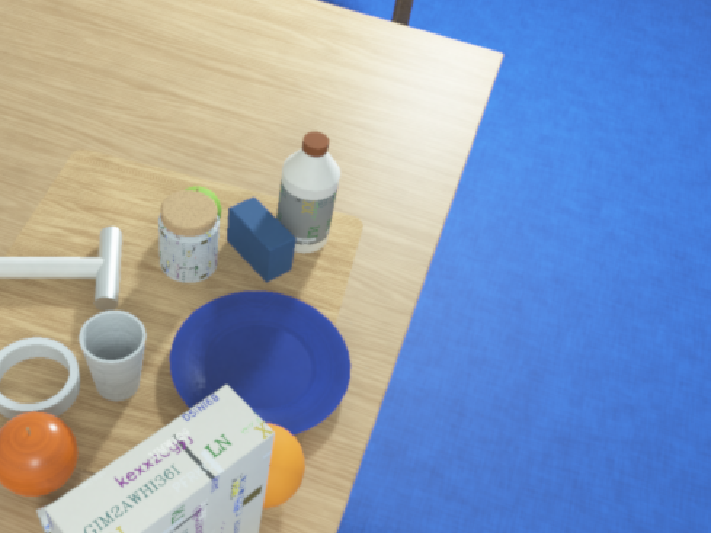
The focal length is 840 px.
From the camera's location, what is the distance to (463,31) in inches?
103.16

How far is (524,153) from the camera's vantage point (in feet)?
7.430

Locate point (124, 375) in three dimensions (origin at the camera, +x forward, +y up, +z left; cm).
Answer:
(82.3, -10.9, 23.2)

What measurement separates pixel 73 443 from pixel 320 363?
0.286 meters

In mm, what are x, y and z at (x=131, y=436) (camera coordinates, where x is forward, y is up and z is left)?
(838, -175, 230)

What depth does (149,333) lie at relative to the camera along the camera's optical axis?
92.9 cm

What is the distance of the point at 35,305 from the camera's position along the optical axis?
0.929 metres

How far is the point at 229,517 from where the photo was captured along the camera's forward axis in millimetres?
672

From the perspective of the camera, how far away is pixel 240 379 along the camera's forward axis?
0.902 m

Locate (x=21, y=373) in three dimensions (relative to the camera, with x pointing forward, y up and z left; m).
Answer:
(0.865, -0.114, 0.357)

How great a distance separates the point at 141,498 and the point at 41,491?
0.746ft

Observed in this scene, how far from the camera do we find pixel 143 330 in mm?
827

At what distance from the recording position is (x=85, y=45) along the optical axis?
1271 mm

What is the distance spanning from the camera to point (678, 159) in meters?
2.347
